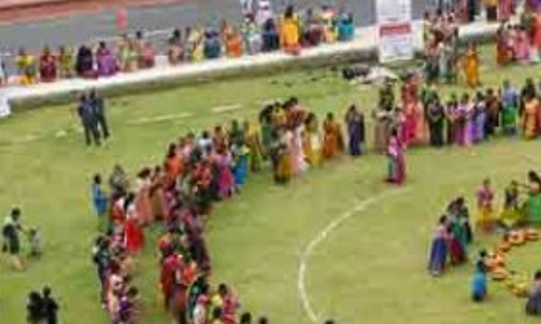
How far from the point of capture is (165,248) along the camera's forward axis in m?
23.0

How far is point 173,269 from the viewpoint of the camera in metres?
22.4

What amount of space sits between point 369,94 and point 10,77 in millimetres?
8693

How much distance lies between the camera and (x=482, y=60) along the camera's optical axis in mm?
35083

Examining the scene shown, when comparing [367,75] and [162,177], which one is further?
[367,75]

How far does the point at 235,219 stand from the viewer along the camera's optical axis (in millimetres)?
26480

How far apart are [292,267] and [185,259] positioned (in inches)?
87.9

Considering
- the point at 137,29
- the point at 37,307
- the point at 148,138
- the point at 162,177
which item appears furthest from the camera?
the point at 137,29

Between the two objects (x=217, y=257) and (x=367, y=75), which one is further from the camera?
(x=367, y=75)

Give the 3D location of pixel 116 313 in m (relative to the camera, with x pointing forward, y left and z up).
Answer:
(21.61, 2.22, -2.18)

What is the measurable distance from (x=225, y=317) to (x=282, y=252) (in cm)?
412

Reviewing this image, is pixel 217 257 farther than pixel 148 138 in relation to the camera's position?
No

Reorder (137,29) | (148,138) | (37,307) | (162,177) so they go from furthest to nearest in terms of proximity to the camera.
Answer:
1. (137,29)
2. (148,138)
3. (162,177)
4. (37,307)

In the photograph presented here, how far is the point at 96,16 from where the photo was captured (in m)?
40.7

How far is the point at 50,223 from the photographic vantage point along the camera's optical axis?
1061 inches

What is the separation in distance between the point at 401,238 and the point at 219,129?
5.15 m

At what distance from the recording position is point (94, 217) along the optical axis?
88.9 feet

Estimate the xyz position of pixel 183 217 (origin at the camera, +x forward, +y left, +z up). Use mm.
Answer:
(24671, 1436, -917)

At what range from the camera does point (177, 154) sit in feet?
89.8

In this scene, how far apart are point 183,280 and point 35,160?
8.93m

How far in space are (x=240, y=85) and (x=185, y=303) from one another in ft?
43.9

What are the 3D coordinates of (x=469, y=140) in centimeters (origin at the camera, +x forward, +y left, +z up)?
(2934, -392, 42)

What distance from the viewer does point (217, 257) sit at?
24.9 m
